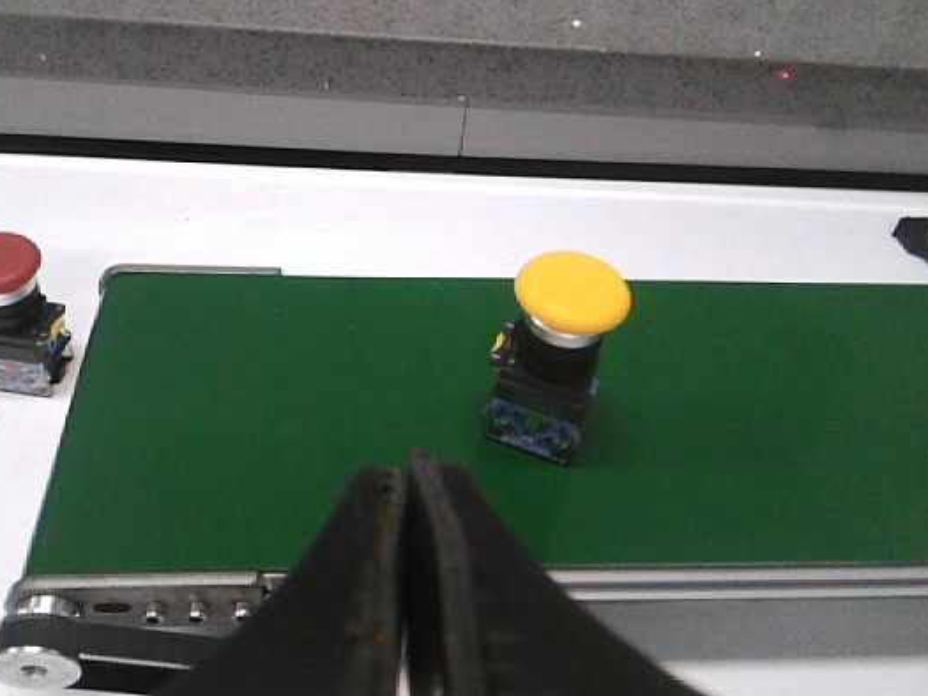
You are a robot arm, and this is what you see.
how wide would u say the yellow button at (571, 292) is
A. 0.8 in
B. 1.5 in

B

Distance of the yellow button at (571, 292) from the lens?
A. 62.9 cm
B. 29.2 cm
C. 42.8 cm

B

